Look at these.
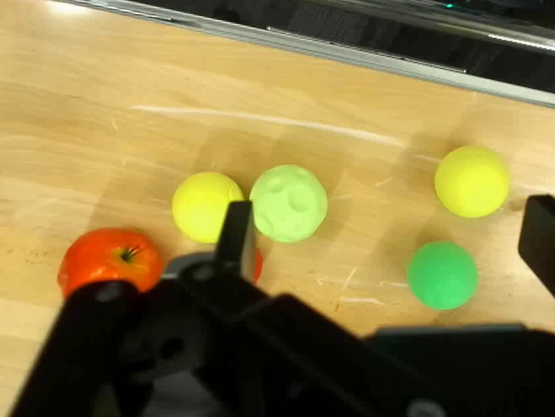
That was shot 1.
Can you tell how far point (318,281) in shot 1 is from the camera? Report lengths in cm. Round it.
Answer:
About 45 cm
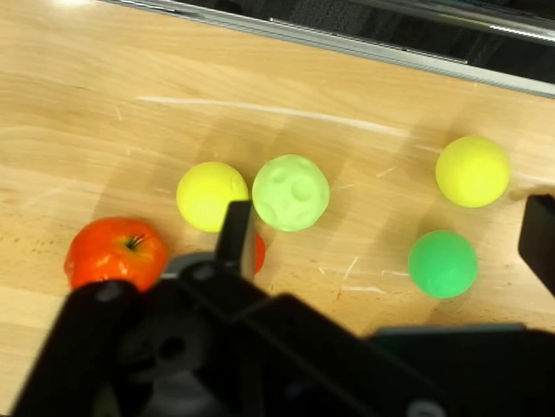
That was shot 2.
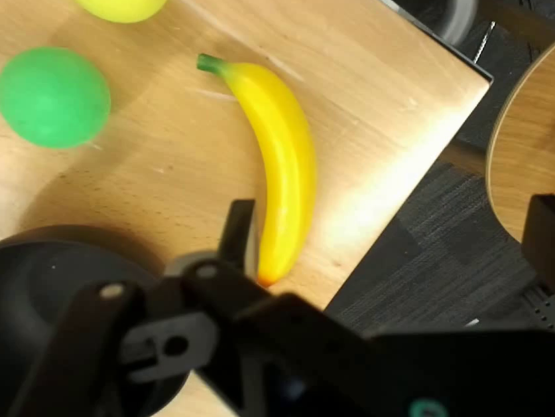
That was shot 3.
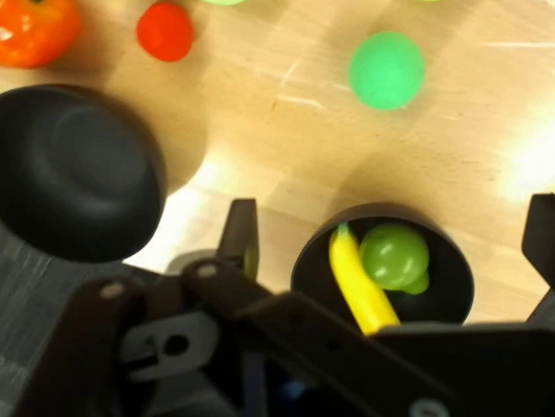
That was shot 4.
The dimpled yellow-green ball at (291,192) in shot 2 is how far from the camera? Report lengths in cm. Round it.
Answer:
About 39 cm
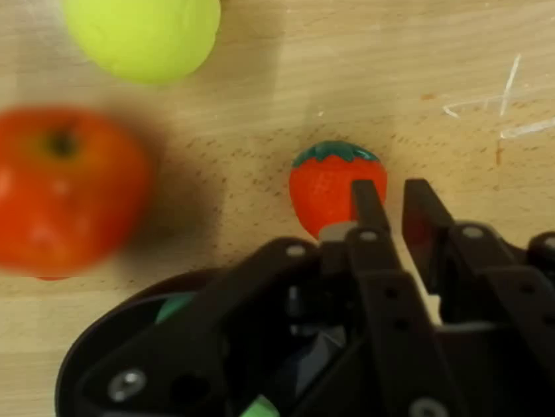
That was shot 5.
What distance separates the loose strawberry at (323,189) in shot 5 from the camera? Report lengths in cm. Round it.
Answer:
About 21 cm
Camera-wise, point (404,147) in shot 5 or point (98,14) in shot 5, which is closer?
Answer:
Point (98,14) in shot 5
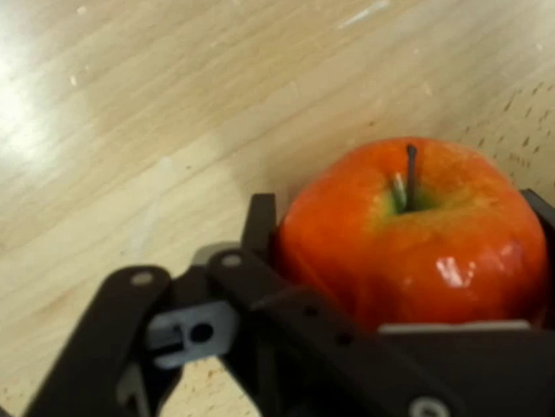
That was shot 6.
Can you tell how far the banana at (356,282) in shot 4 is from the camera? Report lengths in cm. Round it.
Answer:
About 45 cm
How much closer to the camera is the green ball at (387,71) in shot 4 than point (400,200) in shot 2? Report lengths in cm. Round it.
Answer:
6 cm
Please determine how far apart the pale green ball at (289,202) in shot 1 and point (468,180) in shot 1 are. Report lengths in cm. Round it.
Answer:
About 15 cm
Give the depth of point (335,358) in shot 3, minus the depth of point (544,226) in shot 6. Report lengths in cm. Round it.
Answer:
-5 cm
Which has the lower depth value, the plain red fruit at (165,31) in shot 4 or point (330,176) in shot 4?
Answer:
The plain red fruit at (165,31) in shot 4
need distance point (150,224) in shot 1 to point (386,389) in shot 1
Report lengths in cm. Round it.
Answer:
About 42 cm
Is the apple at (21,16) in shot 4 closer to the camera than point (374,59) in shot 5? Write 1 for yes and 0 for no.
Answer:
0
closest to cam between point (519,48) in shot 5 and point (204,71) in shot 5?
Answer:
Point (519,48) in shot 5
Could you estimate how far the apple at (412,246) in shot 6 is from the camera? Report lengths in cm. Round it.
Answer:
About 11 cm
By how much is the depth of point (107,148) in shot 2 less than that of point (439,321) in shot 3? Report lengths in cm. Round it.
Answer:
98 cm
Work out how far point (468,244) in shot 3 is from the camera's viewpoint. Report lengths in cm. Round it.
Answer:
About 134 cm
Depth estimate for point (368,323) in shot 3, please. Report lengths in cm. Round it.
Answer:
About 145 cm
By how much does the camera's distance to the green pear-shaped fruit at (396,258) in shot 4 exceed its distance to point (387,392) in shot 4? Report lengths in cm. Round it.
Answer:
About 37 cm
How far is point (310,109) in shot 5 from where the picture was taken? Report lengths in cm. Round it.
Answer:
About 24 cm
